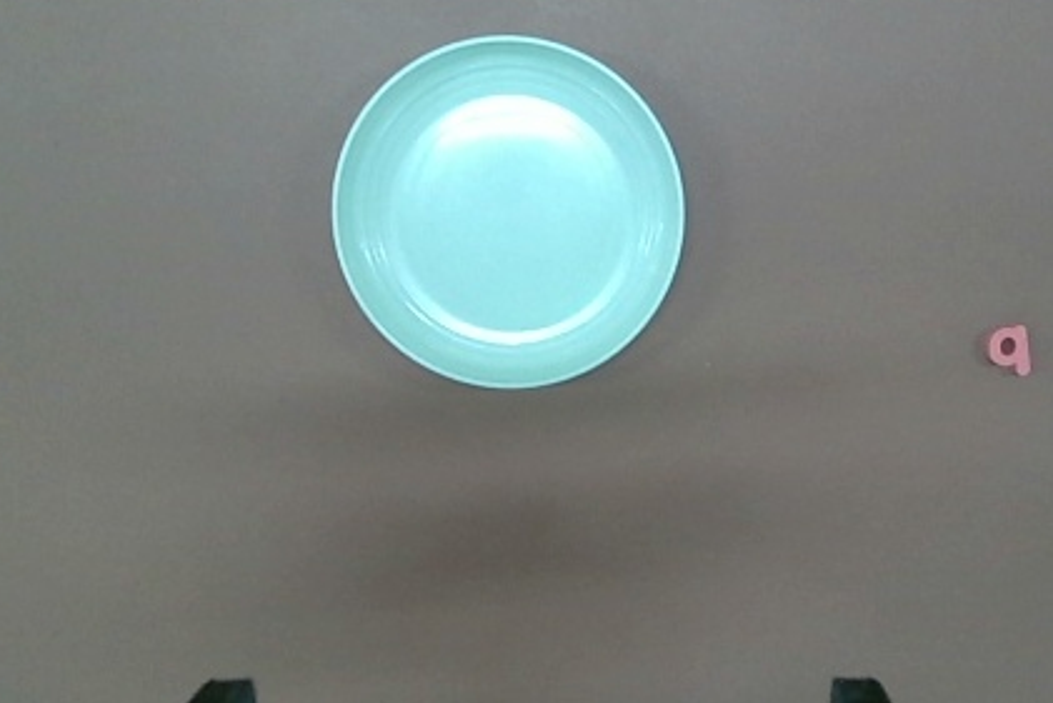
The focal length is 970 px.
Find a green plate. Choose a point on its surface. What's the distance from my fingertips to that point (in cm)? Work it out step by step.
Where the fingertips would meet: at (547, 700), depth: about 16.4 cm
Green plate: at (508, 191), depth: about 56.5 cm
Ahead = object depth - fingertip depth = 56.5 - 16.4 = 40.1 cm
Right of the fingertips: about -4.7 cm
Down from the fingertips: about -14.5 cm
Distance = sqrt(ahead^2 + right^2 + down^2) = sqrt(40.1^2 + (-4.7)^2 + (-14.5)^2) = 42.9 cm
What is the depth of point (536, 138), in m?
0.561
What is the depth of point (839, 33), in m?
0.566
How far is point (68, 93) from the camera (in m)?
0.543
